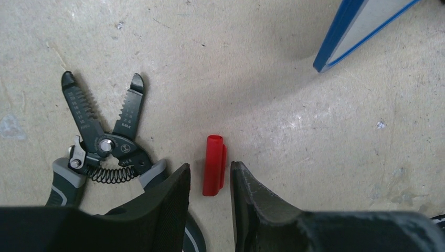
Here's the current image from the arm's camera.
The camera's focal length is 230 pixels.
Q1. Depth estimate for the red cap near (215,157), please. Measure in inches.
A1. 6 inches

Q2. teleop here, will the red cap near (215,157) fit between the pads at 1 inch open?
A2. Yes

